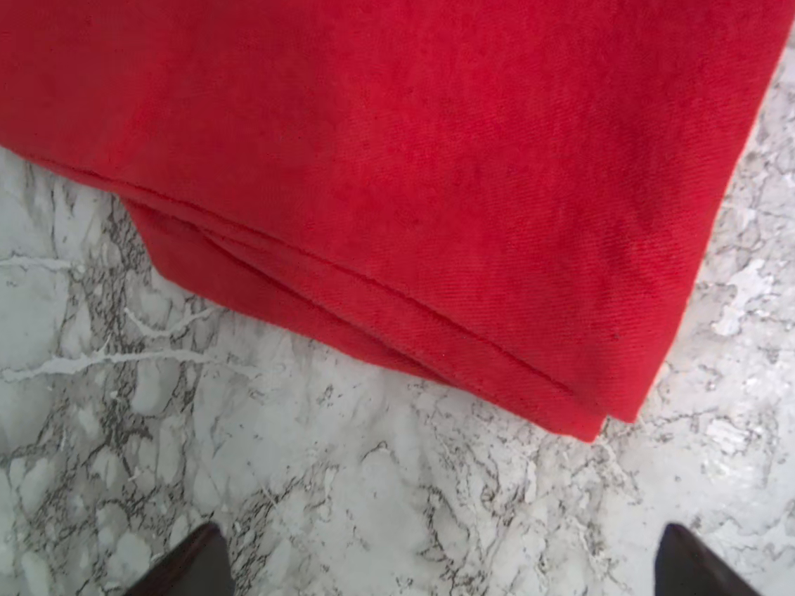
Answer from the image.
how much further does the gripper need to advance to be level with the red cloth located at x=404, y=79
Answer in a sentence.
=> The approach depth from the fingertips to the red cloth is about 4.9 inches.
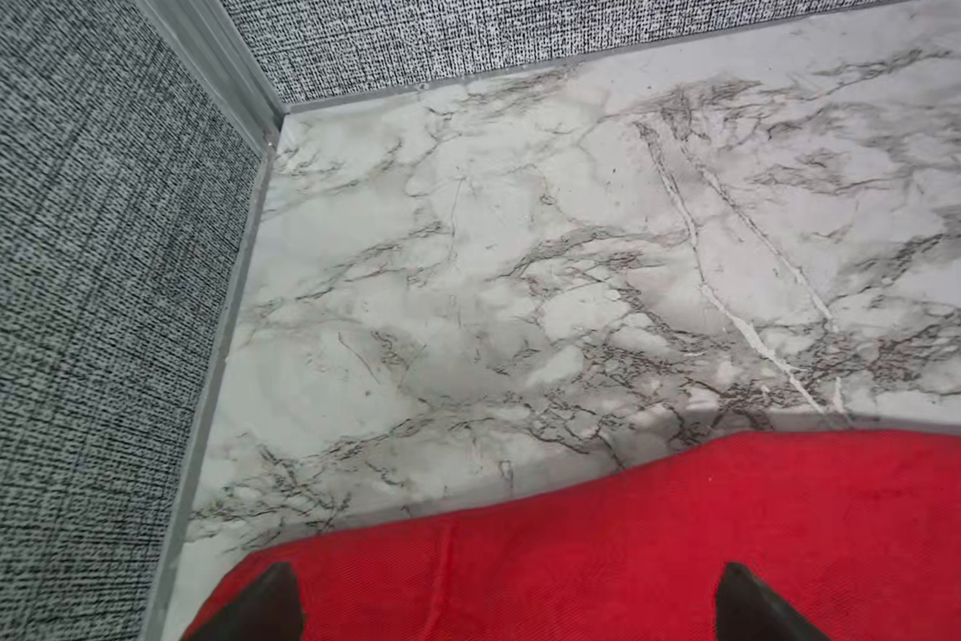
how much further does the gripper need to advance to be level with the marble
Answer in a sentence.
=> The approach depth from the fingertips to the marble is about 9.1 inches.
